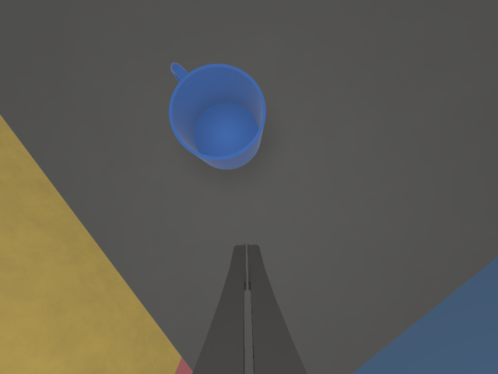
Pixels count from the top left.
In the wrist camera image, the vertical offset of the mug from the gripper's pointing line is 4.7 cm up.
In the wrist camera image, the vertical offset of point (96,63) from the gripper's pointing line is 11.0 cm up.
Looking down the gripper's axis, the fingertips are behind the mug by 21.4 cm.
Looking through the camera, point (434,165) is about 27.4 cm away.
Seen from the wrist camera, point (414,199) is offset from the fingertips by 22.3 cm to the right.
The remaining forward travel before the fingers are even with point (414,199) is 16.5 cm.
